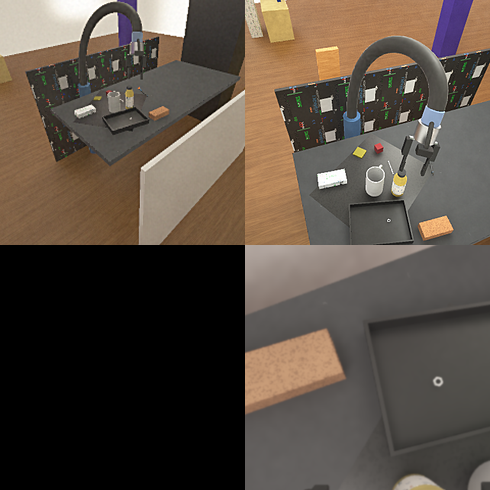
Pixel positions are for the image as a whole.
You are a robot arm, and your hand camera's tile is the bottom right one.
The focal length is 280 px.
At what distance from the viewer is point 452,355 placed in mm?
325

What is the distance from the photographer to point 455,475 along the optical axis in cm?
29.3

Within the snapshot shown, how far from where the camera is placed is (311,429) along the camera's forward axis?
1.038 feet

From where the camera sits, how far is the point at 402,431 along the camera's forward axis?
1.004 feet

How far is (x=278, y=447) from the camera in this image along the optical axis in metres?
0.314

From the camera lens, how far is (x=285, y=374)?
30.1 cm

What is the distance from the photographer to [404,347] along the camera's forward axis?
0.331 metres

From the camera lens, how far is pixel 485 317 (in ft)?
1.103
